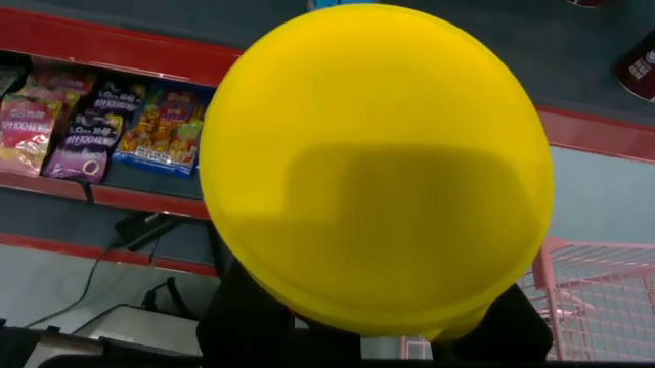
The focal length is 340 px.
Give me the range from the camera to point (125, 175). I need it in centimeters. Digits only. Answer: 69.8
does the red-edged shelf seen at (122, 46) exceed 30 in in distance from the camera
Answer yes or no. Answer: No
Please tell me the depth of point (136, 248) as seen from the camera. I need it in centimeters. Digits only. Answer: 101.7
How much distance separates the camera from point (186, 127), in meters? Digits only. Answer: 0.729
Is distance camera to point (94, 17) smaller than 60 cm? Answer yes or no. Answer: Yes
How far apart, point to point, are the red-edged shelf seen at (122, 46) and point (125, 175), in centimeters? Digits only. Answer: 44.6
